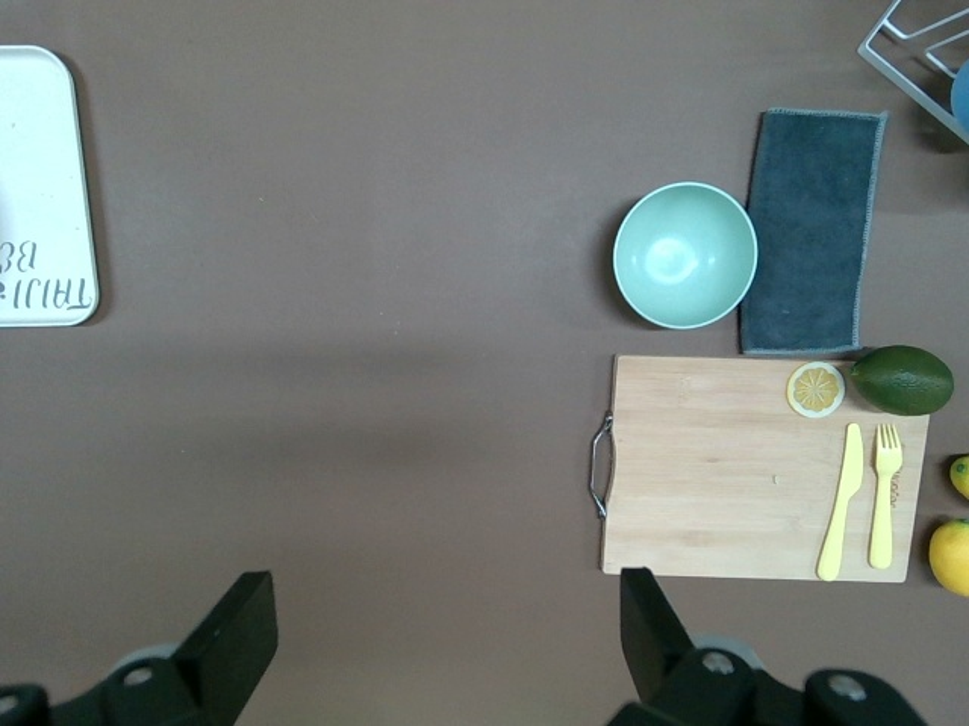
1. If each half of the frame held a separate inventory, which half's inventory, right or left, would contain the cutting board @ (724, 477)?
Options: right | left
right
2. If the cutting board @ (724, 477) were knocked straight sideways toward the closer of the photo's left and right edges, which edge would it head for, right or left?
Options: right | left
right
